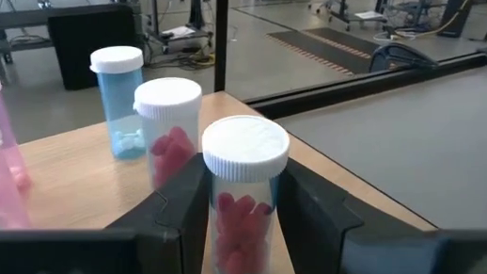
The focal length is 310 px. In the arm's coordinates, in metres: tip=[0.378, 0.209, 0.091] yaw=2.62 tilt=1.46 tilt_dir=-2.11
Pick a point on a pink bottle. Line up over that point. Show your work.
Pink bottle: pixel (242, 188)
Where the gripper would land: (242, 167)
Error right in the image: about -0.002 m
Error up in the image: about -0.020 m
Image right, in the arm's axes = (cos(yaw), sin(yaw)) = (cos(2.62), sin(2.62)) = (-0.867, 0.498)
Image up, in the arm's axes = (-sin(yaw), cos(yaw)) = (-0.498, -0.867)
Move = error right * image right + error up * image up = -0.002 * (-0.867, 0.498) + (-0.020) * (-0.498, -0.867) = (0.012, 0.016) m
New position = tip + move = (0.378, 0.209) + (0.012, 0.016) = (0.390, 0.225) m
Length of the move = sqrt(0.012^2 + 0.016^2) = 0.02000 m
Already lined up (within 0.02 m)? 0.02000 >= 0.02, so no
